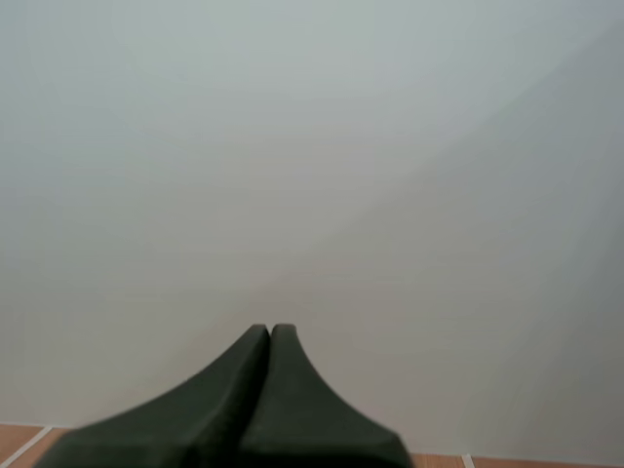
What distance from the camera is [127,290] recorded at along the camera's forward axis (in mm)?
526

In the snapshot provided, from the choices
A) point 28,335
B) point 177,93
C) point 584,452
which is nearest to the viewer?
point 177,93

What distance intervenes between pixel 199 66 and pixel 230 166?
121mm

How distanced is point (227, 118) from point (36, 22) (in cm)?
25.8

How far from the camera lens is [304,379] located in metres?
0.08

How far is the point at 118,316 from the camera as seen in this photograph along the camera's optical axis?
0.54 meters

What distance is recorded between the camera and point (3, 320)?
22.02 inches

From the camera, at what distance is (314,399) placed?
6.9 centimetres

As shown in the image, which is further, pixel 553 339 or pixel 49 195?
pixel 49 195

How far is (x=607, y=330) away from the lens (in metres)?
0.47

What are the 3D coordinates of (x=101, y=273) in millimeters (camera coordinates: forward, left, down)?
(525, 297, 50)

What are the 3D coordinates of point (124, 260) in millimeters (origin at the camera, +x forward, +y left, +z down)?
(517, 261, 32)

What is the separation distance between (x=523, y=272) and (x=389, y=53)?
0.31 metres

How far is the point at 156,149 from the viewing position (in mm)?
476

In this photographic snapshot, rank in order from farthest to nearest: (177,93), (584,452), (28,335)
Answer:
(28,335)
(584,452)
(177,93)

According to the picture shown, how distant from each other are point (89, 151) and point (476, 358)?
571 millimetres

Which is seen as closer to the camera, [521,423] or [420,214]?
[420,214]

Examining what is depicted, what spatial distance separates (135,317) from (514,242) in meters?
0.52

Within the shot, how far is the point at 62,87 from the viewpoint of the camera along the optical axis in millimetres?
467

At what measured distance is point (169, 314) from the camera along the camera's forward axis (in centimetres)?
52.6

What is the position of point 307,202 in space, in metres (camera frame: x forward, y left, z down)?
(0.475, 0.008, -0.044)

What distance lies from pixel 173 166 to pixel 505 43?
41.7cm
